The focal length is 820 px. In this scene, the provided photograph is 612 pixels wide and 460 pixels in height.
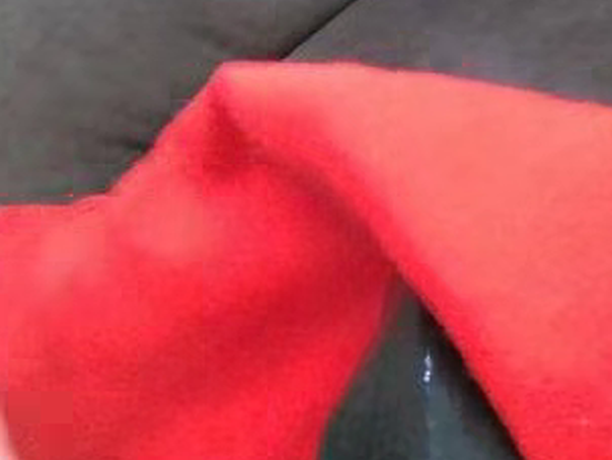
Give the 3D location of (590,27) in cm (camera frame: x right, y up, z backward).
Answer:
(19.2, 13.7, -54.6)

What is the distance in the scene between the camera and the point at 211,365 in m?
0.114

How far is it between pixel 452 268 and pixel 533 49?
20.51 inches

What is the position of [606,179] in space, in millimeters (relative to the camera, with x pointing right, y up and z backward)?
(23, 4, -62)

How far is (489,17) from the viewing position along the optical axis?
59.2cm

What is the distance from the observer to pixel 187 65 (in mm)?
615

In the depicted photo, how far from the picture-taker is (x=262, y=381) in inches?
4.31

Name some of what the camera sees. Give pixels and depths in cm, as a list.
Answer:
- red fabric [560, 274]: 5.8 cm

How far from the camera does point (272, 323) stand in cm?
10.8

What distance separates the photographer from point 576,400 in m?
0.052

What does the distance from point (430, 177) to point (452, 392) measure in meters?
0.020

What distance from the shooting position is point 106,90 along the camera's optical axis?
58.4 centimetres

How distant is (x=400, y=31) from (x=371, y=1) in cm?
7.0

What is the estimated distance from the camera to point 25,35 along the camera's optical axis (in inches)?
22.71
